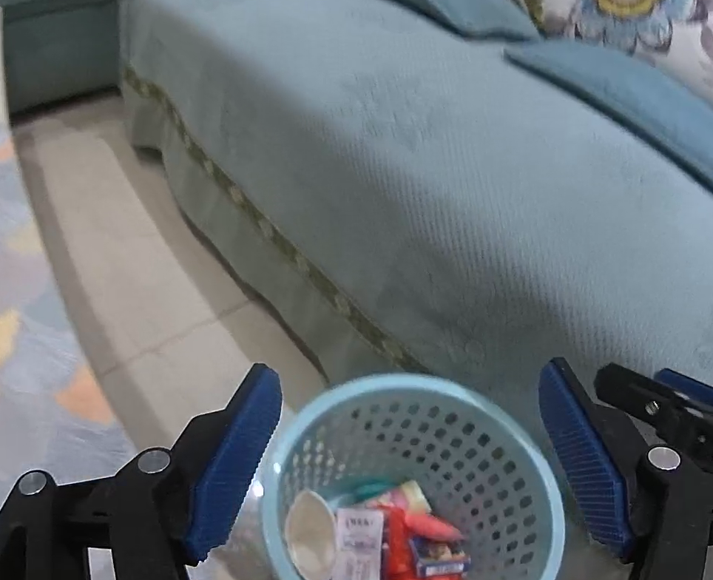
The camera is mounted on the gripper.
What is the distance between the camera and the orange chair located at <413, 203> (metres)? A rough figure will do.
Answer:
No orange chair visible
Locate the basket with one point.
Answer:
<530, 564>
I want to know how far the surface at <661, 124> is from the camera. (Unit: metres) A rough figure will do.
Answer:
About 0.51 metres
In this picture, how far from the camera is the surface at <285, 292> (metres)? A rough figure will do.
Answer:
About 0.66 metres
